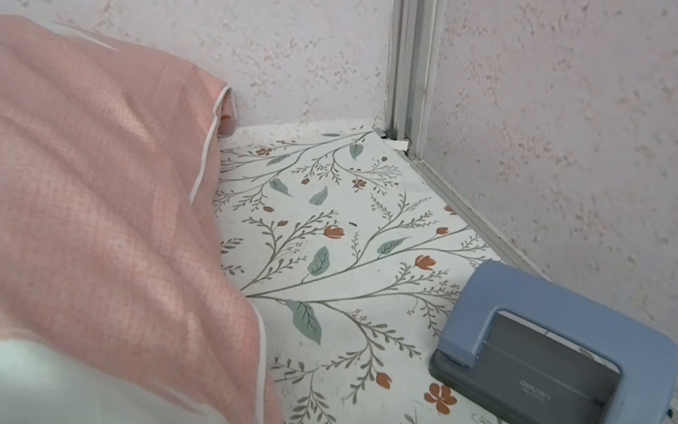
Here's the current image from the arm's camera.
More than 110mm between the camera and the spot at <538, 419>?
yes
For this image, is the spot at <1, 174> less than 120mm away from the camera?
no
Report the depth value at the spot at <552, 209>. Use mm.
roughly 367mm
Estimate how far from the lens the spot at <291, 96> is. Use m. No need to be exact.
roughly 0.51m
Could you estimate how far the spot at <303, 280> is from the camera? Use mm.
roughly 307mm
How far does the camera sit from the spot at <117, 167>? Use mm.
roughly 221mm
